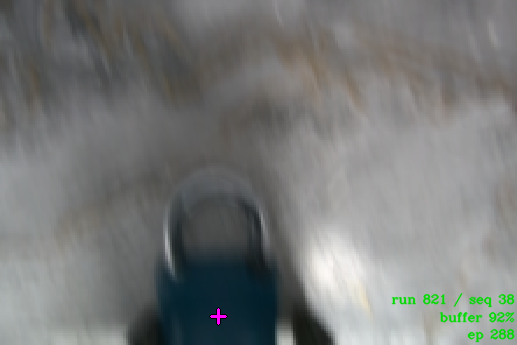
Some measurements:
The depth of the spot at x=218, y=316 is 8 cm.
